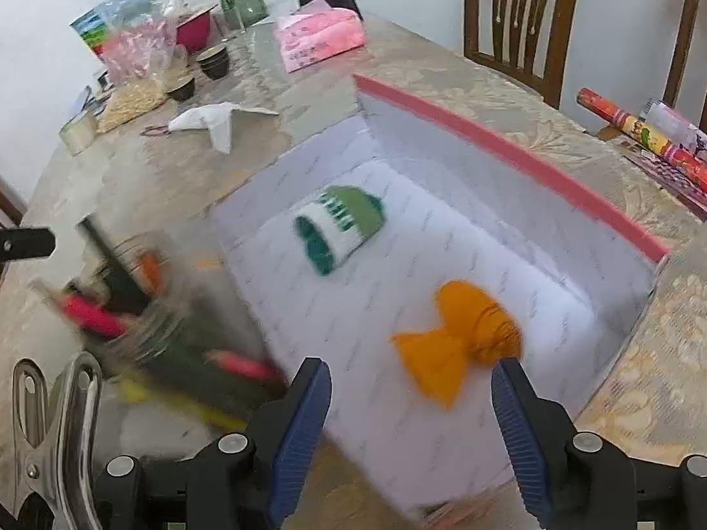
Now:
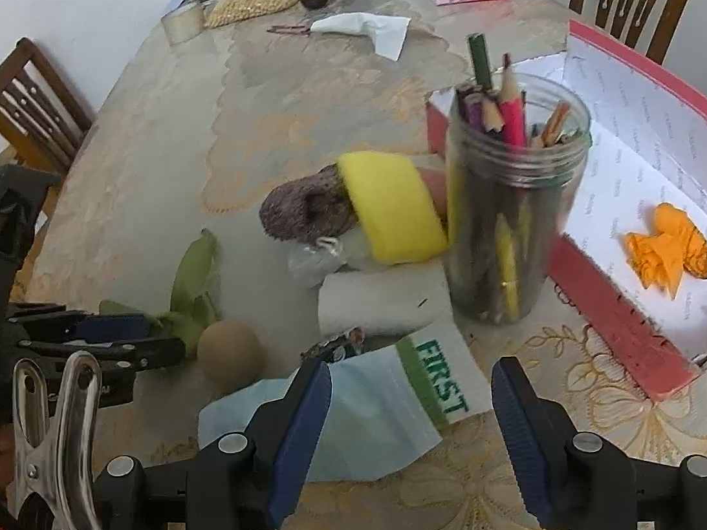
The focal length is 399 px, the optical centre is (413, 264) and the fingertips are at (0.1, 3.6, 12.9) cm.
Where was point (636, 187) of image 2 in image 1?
[439, 259]
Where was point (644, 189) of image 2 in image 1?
[450, 259]
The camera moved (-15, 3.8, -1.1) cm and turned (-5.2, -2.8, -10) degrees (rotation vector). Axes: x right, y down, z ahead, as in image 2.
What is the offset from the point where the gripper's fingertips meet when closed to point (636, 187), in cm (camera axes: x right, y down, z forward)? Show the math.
In image 1: (439, 259)
Lens distortion: too large to triangulate
Estimated depth: about 28.9 cm
Right of the camera: about 18.4 cm
Down from the camera: about -6.3 cm
From the fingertips = (right, down, depth) - fingertips = (18.4, -6.3, 28.9) - (0.1, 3.6, 12.9) = (18.3, -9.9, 16.0) cm
Is that point where the fingertips would close? no
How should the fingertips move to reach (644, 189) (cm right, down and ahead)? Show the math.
In image 1: (450, 259)
Lens distortion: too large to triangulate
Estimated depth: about 28.7 cm
Right of the camera: about 19.2 cm
Down from the camera: about -6.2 cm
From the fingertips = (right, down, depth) - fingertips = (19.2, -6.2, 28.7) - (0.1, 3.6, 12.9) = (19.1, -9.8, 15.8) cm
Is that point where the fingertips would close? no
